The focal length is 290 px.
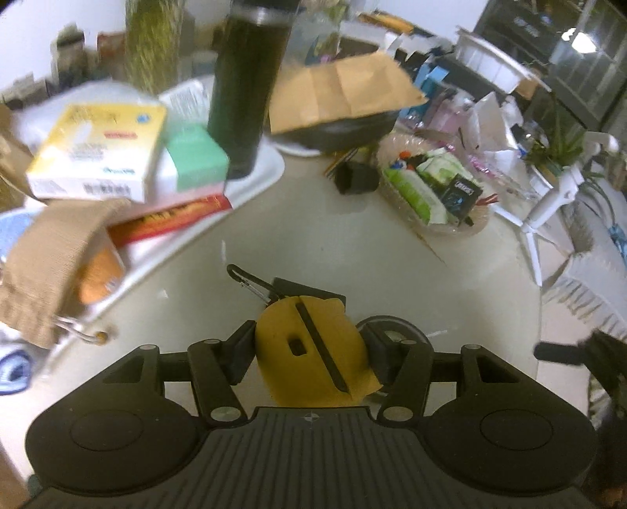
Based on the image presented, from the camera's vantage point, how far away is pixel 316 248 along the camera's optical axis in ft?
1.014

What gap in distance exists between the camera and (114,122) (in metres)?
0.191

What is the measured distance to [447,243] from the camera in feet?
1.253

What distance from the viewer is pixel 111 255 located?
0.608 ft

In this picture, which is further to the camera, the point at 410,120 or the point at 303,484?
the point at 410,120

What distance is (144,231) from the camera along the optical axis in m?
0.245

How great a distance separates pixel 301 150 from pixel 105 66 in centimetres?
47.8

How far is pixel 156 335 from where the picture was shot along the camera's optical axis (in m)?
0.208

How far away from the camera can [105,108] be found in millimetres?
194

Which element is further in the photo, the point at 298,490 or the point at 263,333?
the point at 263,333

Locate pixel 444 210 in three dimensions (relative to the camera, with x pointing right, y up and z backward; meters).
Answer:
(0.189, 0.071, -0.377)

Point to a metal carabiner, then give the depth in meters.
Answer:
(251,283), 0.263 meters

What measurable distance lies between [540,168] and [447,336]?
1.484 m

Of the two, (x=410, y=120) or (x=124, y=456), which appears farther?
(x=410, y=120)

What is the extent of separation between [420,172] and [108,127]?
1.428ft

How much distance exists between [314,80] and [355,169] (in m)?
0.131

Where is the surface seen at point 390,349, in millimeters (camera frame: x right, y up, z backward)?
(29, -32, -99)

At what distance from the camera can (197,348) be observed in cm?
9.4
